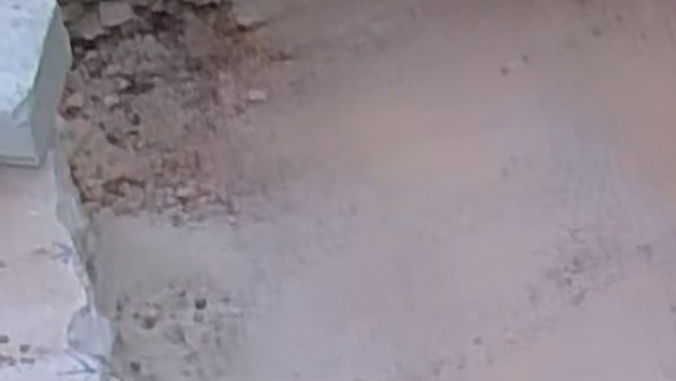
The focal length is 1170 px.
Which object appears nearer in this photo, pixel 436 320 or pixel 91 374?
pixel 91 374

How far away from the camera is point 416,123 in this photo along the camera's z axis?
894 mm

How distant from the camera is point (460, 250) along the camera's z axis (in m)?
0.827

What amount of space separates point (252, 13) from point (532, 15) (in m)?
0.229

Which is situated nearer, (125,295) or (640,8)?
(125,295)

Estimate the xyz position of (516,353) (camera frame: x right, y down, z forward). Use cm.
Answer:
(11.6, 10.6, 78.3)

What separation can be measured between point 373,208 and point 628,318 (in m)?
0.187

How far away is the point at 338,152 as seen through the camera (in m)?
0.875

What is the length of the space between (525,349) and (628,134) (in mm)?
207

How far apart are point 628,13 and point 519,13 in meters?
0.086

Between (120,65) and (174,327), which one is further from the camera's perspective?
(120,65)

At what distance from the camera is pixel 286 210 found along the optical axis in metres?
0.840

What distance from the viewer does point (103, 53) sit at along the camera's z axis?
890 millimetres

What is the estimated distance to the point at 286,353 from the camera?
2.537ft

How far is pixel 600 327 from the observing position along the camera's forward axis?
0.796 m

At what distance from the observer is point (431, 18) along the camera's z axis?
93.9cm

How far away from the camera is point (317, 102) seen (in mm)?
898

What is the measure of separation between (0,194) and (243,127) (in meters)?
0.346

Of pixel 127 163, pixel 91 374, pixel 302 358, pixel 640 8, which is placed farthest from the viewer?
pixel 640 8

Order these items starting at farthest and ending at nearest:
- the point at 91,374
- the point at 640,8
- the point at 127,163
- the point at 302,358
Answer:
the point at 640,8
the point at 127,163
the point at 302,358
the point at 91,374

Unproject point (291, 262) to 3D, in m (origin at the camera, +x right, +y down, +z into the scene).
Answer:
(-0.032, 0.050, 0.815)

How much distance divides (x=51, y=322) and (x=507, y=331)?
368 millimetres

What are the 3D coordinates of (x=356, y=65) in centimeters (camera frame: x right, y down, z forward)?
(1.5, -9.8, 91.7)
